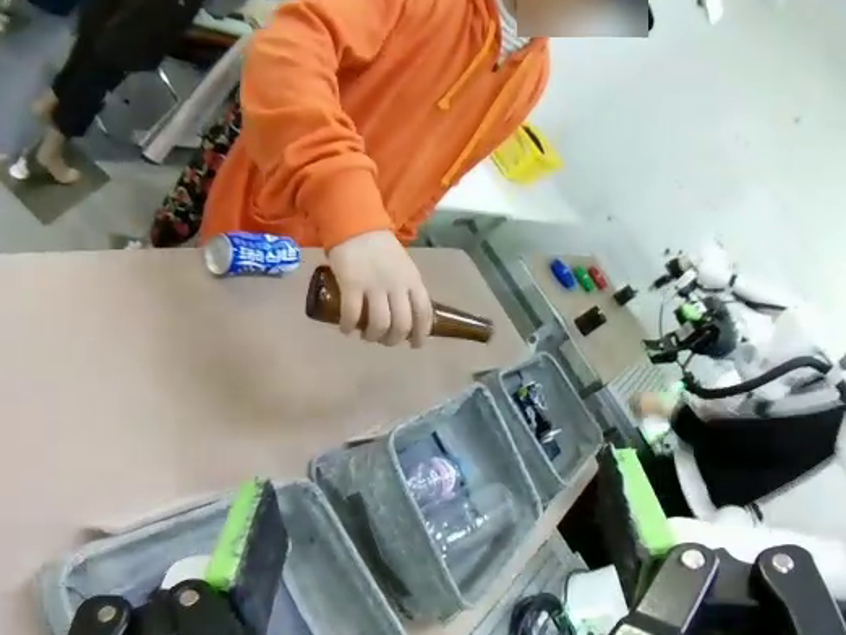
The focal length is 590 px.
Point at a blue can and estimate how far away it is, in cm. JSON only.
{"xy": [237, 253], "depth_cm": 70.1}
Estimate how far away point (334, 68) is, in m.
0.644
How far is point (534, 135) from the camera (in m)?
2.394
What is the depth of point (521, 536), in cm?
73.6
